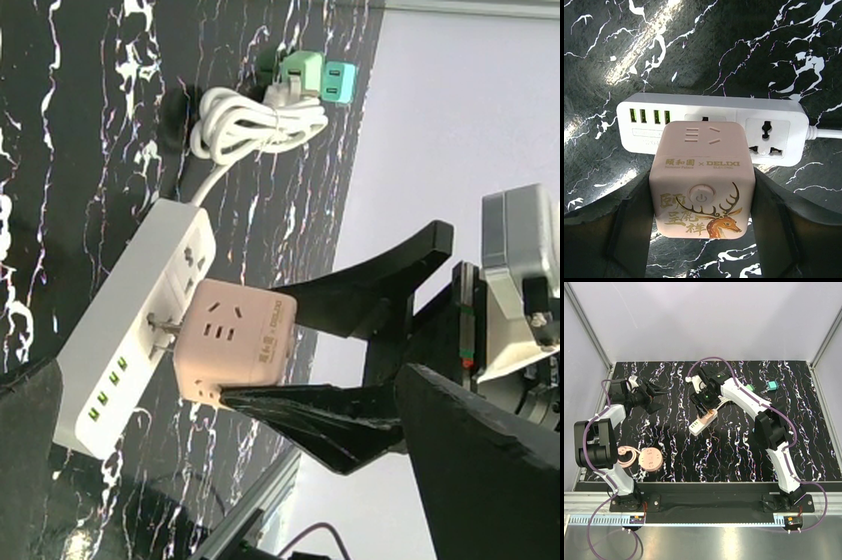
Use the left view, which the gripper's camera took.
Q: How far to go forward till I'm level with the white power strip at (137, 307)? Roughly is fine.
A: 0.12 m
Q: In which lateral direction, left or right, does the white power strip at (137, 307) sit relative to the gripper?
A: left
